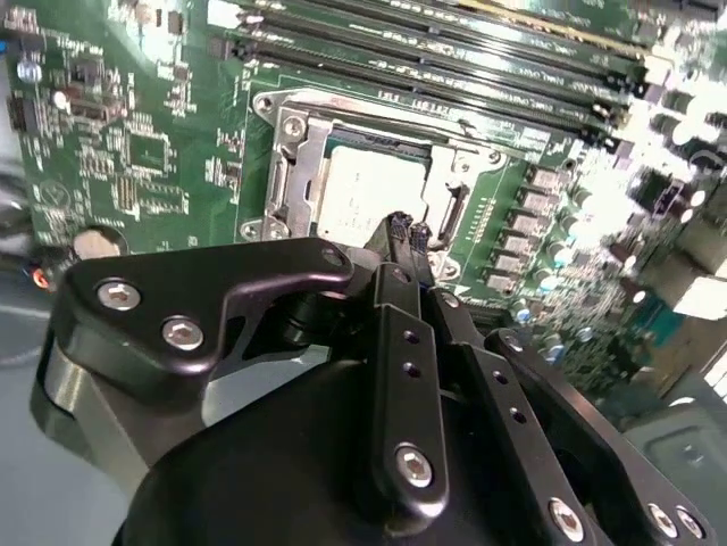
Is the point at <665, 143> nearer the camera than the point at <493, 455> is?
no
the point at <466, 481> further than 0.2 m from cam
no
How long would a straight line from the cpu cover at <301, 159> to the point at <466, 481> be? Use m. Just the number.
0.135
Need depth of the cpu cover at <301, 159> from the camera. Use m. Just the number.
0.177
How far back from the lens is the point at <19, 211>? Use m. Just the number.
0.209
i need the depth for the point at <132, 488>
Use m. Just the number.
0.065
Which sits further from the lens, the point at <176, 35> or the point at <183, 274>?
point at <176, 35>
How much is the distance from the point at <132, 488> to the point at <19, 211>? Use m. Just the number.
0.201
